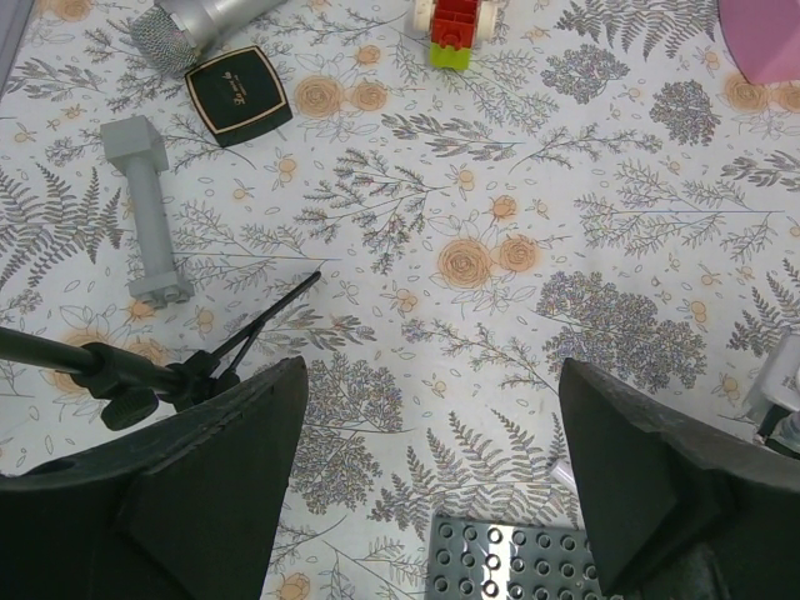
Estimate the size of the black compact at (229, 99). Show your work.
Physical size ≈ 6.6 cm
Edge pixels: (199, 114), (278, 77)
Size in pixels = sqrt((278 - 199)^2 + (114 - 77)^2) = 87 px
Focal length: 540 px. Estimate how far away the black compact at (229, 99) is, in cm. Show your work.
Distance = focal length * physical size / size in pixels = 540 * 6.6 / 87 = 41.0 cm
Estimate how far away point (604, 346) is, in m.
0.392
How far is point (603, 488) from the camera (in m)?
0.110
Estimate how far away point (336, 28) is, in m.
0.449
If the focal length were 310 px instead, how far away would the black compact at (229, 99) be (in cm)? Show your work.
Distance = focal length * physical size / size in pixels = 310 * 6.6 / 87 = 23.5 cm
